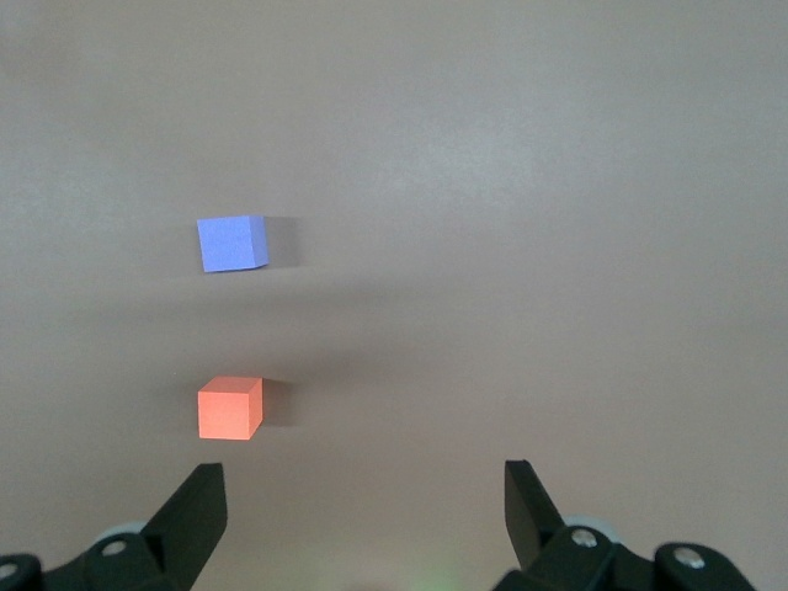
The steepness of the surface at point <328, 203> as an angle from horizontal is 0°.
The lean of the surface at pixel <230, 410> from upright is 87°.
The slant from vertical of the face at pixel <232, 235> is 89°.
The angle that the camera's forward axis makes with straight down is 9°.
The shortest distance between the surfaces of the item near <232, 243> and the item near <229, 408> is 0.139 metres.
